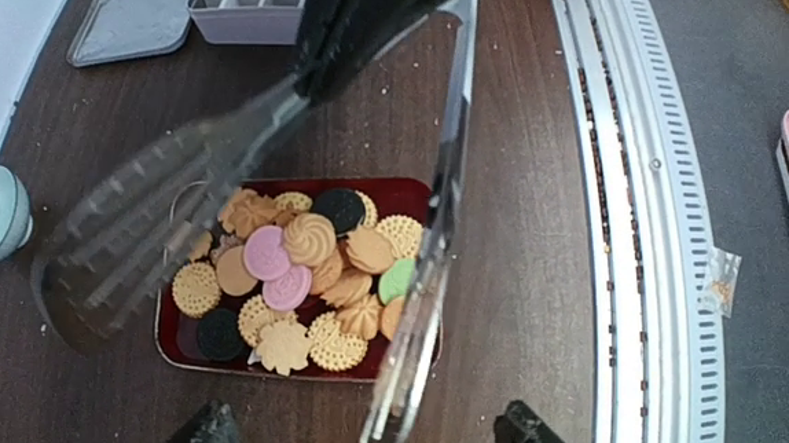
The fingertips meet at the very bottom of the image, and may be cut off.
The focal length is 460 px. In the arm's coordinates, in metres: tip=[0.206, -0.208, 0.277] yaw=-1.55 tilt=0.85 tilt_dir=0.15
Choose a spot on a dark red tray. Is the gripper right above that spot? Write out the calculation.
Dark red tray: pixel (396, 194)
Spot straight below the gripper: (416, 394)
Offset right in the picture: about -0.012 m
Offset up in the picture: about 0.165 m
Picture right, in the arm's axes = (cos(yaw), sin(yaw)) = (cos(-1.55), sin(-1.55)) = (0.021, -1.000)
Picture up, in the arm's axes = (-sin(yaw), cos(yaw)) = (1.000, 0.021)
Move = offset right * picture right + offset up * picture up = -0.012 * (0.021, -1.000) + 0.165 * (1.000, 0.021) = (0.165, 0.015) m
New position = tip + move = (0.206, -0.208) + (0.165, 0.015) = (0.371, -0.193) m
Length of the move = sqrt(0.165^2 + 0.015^2) = 0.166 m
Lined up (within 0.02 m)? 0.166 >= 0.02, so no
